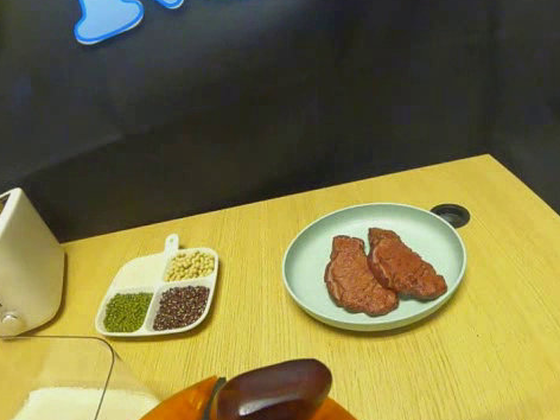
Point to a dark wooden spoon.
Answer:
[271, 399]

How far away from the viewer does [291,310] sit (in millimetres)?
353

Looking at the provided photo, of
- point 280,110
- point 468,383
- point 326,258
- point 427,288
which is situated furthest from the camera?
point 280,110

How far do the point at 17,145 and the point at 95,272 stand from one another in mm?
270

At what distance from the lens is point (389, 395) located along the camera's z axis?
0.244m

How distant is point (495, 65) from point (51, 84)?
680 millimetres

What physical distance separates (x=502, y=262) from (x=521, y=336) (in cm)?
9.9

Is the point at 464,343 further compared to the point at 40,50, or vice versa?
the point at 40,50

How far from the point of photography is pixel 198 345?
336mm

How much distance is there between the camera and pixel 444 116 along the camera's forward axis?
538 millimetres

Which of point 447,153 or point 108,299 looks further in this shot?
point 447,153

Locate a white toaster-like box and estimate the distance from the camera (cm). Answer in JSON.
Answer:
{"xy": [2, 268], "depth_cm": 35.2}

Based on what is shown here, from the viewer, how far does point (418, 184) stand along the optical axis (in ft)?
1.631

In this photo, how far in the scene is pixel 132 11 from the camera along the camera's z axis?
423mm

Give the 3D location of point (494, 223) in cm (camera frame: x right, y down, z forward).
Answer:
(24.4, 1.6, 38.4)

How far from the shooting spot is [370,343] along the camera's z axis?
294 mm

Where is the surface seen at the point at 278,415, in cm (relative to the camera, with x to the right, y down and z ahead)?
(0.1, 5.7, 8.1)

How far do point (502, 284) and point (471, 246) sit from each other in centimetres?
6.8

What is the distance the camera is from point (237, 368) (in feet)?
0.988
